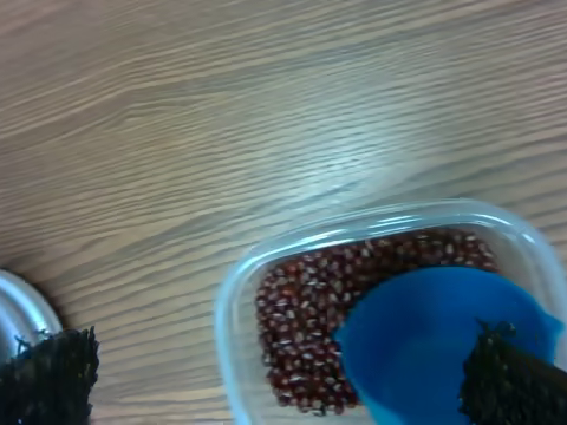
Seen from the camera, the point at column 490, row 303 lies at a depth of 0.165 metres.
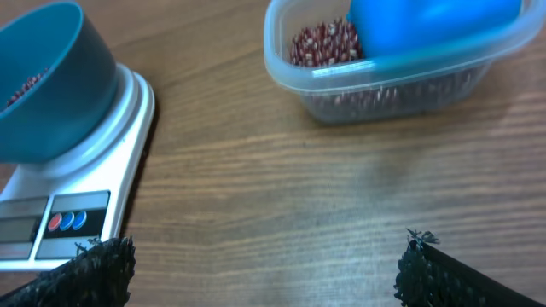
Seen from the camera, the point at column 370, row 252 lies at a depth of 0.171 metres.
